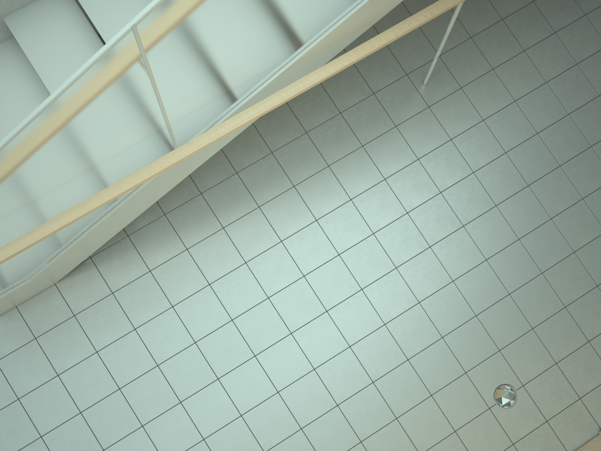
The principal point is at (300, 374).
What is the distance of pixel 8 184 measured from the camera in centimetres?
257

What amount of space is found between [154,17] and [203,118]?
2.71ft

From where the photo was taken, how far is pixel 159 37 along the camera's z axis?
2.30m

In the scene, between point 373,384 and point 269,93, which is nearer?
point 269,93

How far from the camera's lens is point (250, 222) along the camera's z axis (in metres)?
3.85

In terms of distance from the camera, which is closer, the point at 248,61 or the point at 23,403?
the point at 248,61

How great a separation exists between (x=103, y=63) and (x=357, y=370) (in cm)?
244

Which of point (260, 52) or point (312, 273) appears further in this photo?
point (312, 273)

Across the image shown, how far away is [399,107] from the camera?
4.01 meters

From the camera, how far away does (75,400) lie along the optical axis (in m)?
3.64

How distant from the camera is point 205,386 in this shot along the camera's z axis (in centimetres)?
370

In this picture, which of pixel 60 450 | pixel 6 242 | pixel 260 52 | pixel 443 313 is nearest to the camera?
pixel 260 52

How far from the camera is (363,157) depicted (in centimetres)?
395

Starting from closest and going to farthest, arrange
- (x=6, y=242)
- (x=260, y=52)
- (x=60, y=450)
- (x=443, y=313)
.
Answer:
(x=260, y=52)
(x=6, y=242)
(x=60, y=450)
(x=443, y=313)

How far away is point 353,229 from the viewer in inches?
153

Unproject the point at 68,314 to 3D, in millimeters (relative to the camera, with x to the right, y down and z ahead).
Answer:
(-1717, -448, 3698)

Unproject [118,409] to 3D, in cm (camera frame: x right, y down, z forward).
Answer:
(-133, 25, 365)

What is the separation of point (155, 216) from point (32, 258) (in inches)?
37.4

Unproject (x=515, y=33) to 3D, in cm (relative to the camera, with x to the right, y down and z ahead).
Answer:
(178, -282, 413)

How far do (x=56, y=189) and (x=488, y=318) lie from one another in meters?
3.09

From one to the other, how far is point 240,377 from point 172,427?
62cm

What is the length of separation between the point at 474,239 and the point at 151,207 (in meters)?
2.52

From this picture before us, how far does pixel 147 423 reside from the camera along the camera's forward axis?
365 cm
